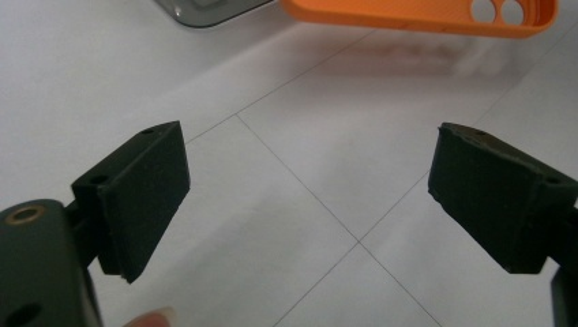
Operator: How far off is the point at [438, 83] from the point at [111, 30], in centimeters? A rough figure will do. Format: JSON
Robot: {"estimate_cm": 21}
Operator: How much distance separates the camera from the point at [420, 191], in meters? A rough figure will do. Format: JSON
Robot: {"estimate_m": 0.15}
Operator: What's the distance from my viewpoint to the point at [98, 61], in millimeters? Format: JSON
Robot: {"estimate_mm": 174}
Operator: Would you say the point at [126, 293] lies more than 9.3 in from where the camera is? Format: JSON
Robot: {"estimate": false}
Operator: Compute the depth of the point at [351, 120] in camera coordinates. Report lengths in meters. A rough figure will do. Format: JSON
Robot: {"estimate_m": 0.17}
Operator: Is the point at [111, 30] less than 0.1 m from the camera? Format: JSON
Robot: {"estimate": false}
